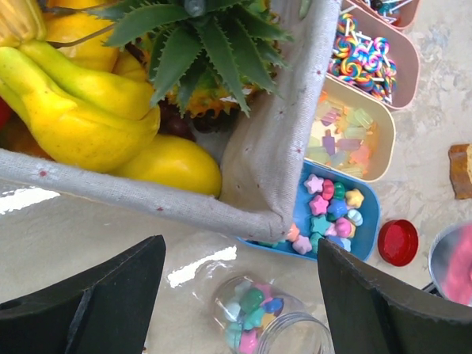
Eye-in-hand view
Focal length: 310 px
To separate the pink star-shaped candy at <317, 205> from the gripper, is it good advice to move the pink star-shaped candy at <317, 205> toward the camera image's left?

no

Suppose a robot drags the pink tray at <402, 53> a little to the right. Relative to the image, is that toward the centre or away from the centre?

away from the centre

